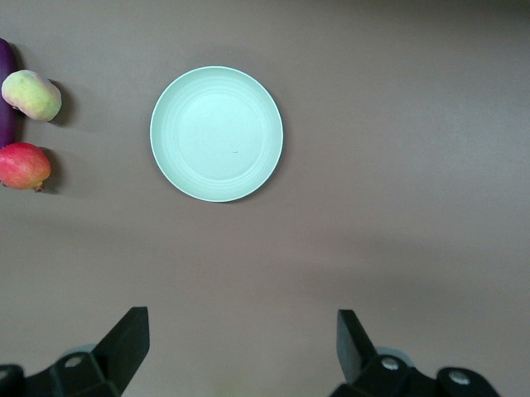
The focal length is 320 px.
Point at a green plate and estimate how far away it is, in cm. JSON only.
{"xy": [218, 131], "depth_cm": 56.1}
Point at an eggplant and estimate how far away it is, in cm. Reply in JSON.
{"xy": [10, 126], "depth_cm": 55.1}
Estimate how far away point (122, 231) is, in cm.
60.5
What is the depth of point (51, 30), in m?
0.550
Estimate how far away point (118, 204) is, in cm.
59.7
